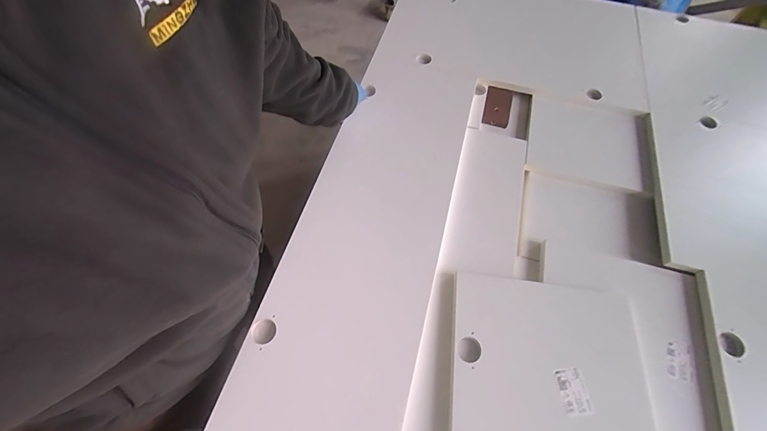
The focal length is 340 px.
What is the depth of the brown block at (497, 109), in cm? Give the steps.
Opposite edges: (501, 88), (494, 126)
Actual size ≈ 8.6 cm
Apparent size = √((501 − 494)² + (126 − 88)²) = 39 px
Distance = focal length × actual size ÷ apparent size = 340 × 8.6 ÷ 39 = 75.0 cm
